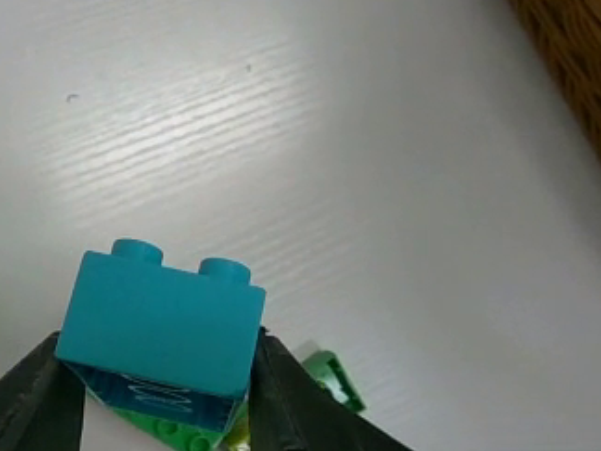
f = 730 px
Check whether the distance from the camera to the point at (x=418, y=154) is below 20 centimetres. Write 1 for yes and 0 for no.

0

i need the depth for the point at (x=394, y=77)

Roughly 34.6 centimetres

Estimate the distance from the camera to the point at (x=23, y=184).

Roughly 28.8 centimetres

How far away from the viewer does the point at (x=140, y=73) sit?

Roughly 30.4 centimetres

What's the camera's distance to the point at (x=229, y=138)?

Roughly 31.9 centimetres

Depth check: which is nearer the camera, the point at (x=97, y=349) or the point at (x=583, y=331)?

The point at (x=97, y=349)

